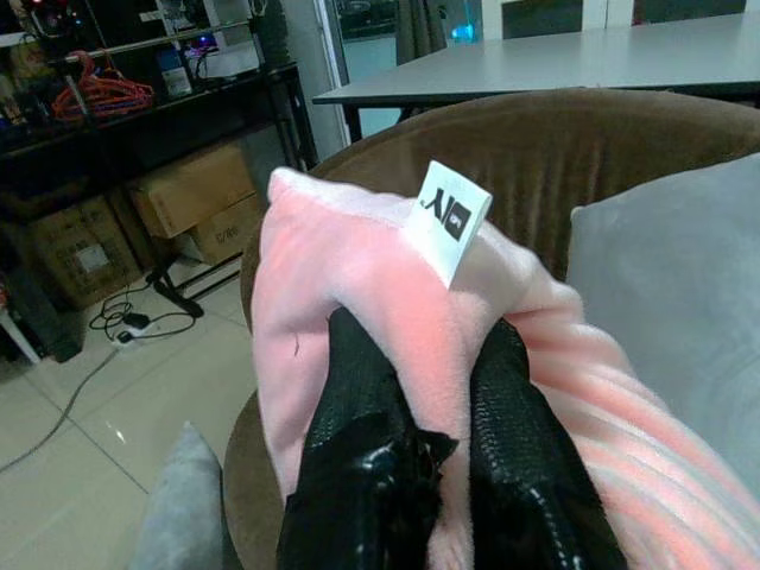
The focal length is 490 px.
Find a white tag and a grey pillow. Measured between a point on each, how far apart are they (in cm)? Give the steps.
White tag: at (449, 210), depth ~ 7.2 cm
Grey pillow: at (663, 270), depth ~ 44.7 cm
Difference in the image plane ~ 24.9 cm
Depth difference = 44.7 - 7.2 = 37.5 cm
Straight-line distance = sqrt(difference in the image plane**2 + depth difference**2) = sqrt(24.9**2 + 37.5**2) = 45.0 cm
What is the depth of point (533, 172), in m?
0.715
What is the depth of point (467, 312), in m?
0.069
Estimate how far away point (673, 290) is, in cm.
43.2
